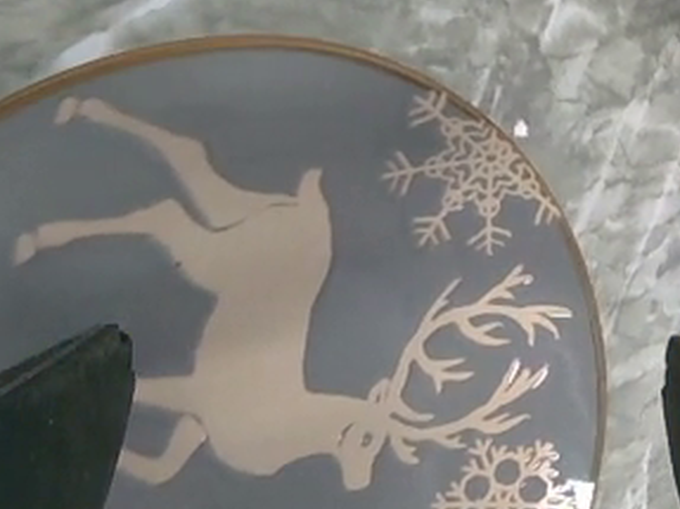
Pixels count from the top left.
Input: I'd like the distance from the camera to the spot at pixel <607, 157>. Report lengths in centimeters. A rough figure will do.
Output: 28 cm
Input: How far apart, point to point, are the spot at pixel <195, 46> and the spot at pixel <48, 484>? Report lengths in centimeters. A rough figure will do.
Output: 10 cm
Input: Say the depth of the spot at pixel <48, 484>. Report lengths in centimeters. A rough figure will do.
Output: 12 cm
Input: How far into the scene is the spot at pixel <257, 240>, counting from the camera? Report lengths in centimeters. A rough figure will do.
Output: 22 cm
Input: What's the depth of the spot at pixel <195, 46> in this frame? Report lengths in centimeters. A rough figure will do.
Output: 19 cm
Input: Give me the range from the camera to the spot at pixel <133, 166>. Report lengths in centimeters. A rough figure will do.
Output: 20 cm
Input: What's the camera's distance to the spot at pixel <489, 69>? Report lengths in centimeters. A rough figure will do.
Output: 25 cm
